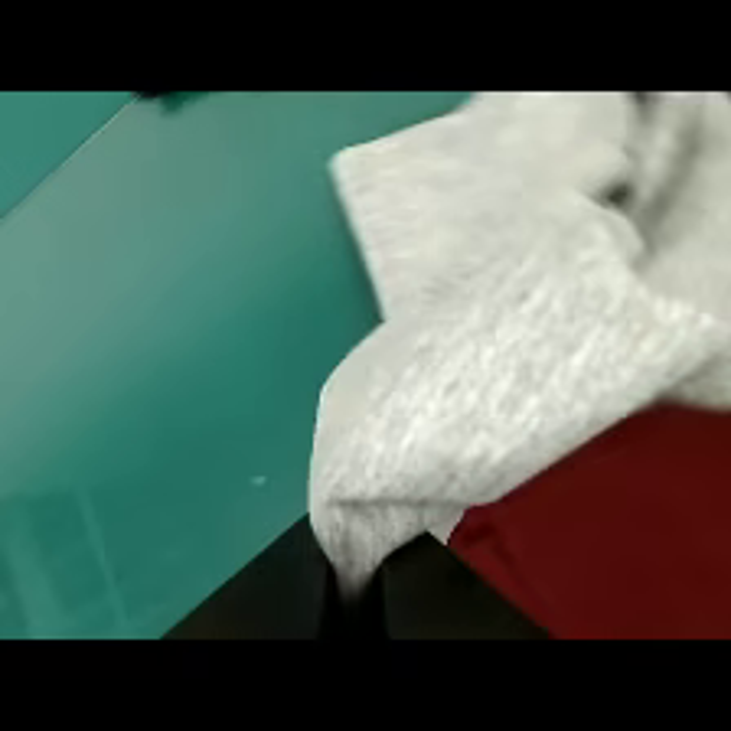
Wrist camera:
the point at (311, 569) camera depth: 13 cm
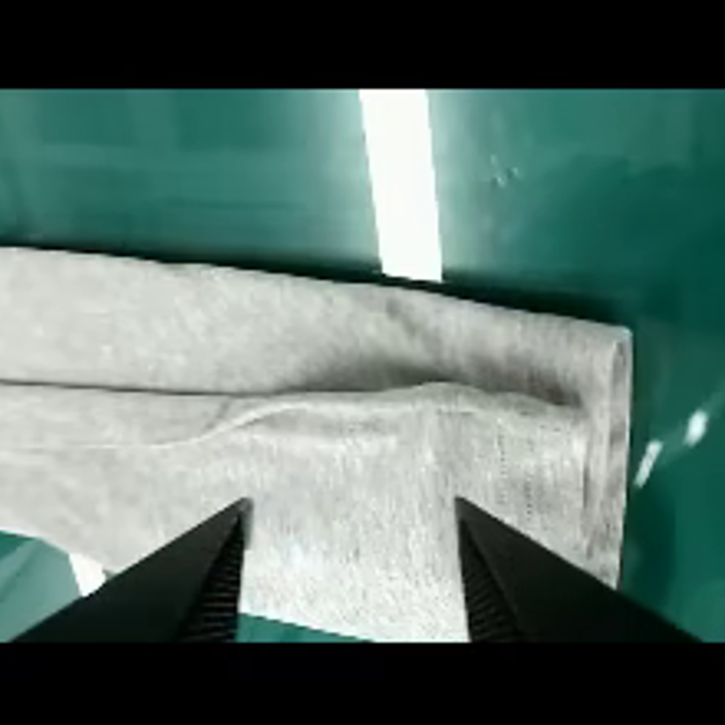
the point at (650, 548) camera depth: 24 cm
